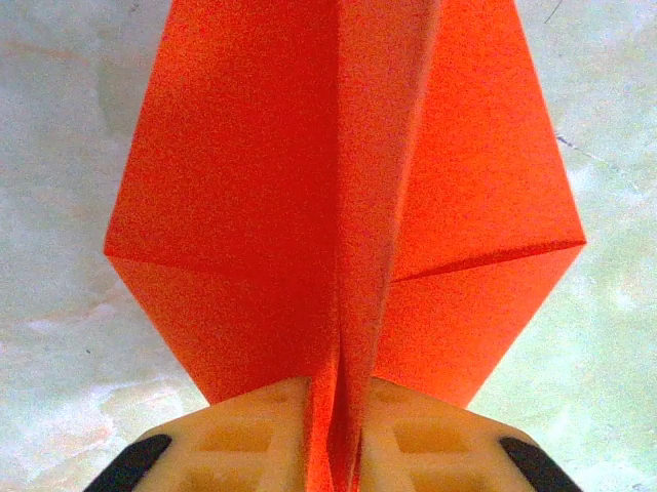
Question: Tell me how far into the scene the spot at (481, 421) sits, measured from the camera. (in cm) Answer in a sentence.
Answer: Relative to the camera, the spot at (481, 421) sits at a depth of 6.8cm.

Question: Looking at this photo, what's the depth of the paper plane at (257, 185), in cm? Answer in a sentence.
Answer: The z-distance from the camera to the paper plane at (257, 185) is 8.7cm.

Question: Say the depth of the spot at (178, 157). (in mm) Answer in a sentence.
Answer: Seen from the camera, the spot at (178, 157) lies at a depth of 85mm.

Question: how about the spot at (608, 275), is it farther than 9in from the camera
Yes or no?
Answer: No.

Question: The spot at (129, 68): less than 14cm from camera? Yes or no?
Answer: Yes.

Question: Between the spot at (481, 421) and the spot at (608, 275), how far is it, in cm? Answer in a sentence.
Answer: The distance from the spot at (608, 275) to the spot at (481, 421) is 7.1cm.

